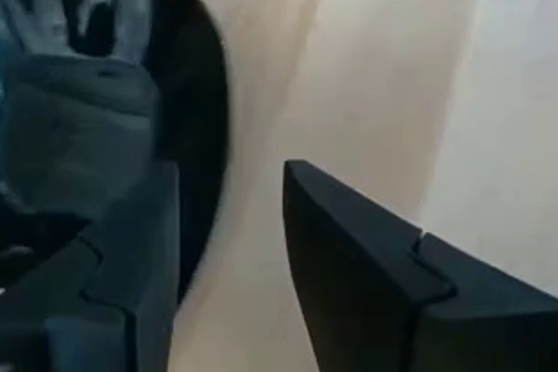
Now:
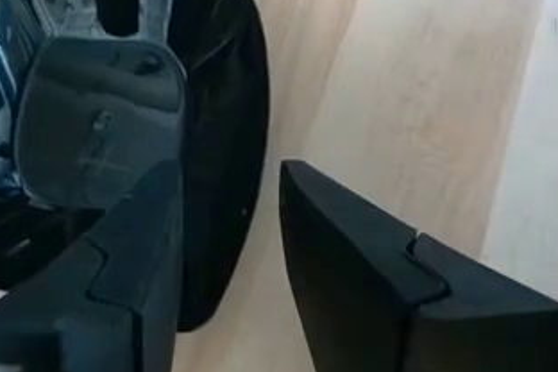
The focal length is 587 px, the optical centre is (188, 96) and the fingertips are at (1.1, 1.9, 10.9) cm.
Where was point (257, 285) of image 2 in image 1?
[221, 279]
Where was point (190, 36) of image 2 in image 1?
[161, 60]
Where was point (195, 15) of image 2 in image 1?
[166, 43]
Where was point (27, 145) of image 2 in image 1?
[10, 153]
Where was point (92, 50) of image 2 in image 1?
[70, 68]
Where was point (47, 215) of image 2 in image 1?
[30, 220]
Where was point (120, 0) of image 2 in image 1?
[98, 25]
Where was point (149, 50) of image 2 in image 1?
[124, 70]
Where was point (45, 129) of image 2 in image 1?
[25, 138]
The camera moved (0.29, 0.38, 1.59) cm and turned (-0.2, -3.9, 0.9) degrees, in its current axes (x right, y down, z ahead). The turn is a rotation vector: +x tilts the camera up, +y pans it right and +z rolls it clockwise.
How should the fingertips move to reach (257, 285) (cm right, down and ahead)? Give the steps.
Same point in image 1: (221, 279)
Lens distortion: small
With the camera's turn undone = (221, 279) rotated by (0.2, 3.9, -0.9) degrees = (264, 277)
Parallax in y = 277 − 285 = -8 px, too small to triangulate
Estimated depth ≈ 13.0 cm
Right of the camera = (x − centre x) × depth ÷ focal length = (257 − 188) × 13.0 ÷ 587 = 1.5 cm
Down from the camera = (y − centre y) × depth ÷ focal length = (285 − 96) × 13.0 ÷ 587 = 4.2 cm
From the fingertips = (right, down, depth) − fingertips = (1.5, 4.2, 13.0) − (1.1, 1.9, 10.9) = (0.4, 2.3, 2.1) cm
Between the fingers? no
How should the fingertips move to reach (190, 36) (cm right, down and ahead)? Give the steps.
Same point in image 1: (161, 60)
Lens distortion: small
With the camera's turn undone = (161, 60) rotated by (0.2, 3.9, -0.9) degrees = (200, 58)
Parallax in y = 58 − 36 = 22 px
Pixels from centre = 58 − 96 = -38 px
Depth = (focal length × move down − pixels from centre × move ahead) ÷ parallax = (587 × 0.38 − (-38) × 1.59) ÷ 22 = (223.06 − (-60.42)) ÷ 22 = 283.48 ÷ 22 = 12.9 cm
Right of the camera = (x − centre x) × depth ÷ focal length = (190 − 188) × 12.9 ÷ 587 = 0.0 cm
Down from the camera = (y − centre y) × depth ÷ focal length = (36 − 96) × 12.9 ÷ 587 = -1.3 cm
From the fingertips = (right, down, depth) − fingertips = (0.0, -1.3, 12.9) − (1.1, 1.9, 10.9) = (-1.1, -3.2, 2.0) cm
Between the fingers? no
